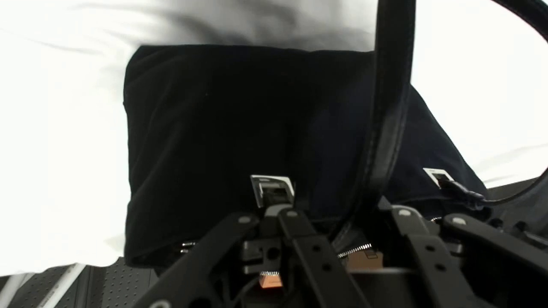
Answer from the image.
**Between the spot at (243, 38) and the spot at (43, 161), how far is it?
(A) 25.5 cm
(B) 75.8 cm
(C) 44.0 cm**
A

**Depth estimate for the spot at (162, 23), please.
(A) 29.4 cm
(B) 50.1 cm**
A

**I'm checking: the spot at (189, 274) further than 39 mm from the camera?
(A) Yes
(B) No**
A

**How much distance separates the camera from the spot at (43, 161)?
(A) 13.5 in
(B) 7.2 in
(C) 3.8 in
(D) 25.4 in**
A

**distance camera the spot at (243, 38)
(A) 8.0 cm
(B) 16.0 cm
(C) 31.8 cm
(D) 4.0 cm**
C

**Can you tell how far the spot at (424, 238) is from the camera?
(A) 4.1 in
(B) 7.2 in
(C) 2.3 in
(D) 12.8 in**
A

